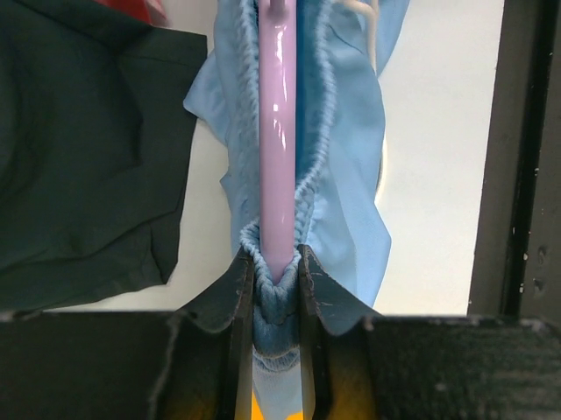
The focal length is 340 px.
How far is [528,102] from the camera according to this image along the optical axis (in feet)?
1.014

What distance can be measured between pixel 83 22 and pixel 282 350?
0.262 meters

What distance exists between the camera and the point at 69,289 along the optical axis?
1.116 ft

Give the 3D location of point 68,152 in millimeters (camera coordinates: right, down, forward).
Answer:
(-181, -51, 286)

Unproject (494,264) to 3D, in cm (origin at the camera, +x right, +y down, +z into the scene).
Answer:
(19.5, 4.8, 31.3)

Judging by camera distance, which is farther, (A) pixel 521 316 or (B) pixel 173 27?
(B) pixel 173 27

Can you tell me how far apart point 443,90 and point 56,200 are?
36.8 centimetres

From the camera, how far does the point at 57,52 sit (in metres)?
0.227

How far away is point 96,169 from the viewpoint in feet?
1.062

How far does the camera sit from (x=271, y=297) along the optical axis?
11.1 centimetres

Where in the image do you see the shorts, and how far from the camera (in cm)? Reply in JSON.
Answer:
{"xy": [351, 157], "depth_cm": 26.9}

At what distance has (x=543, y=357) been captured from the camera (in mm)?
32

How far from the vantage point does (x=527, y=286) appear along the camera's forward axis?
30.3 centimetres

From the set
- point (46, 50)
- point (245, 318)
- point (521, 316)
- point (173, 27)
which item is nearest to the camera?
point (245, 318)

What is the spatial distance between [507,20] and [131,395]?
1.318 ft

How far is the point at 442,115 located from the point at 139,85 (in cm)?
28.6

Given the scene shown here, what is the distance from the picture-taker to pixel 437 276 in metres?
0.317

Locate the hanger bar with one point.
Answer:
(278, 130)
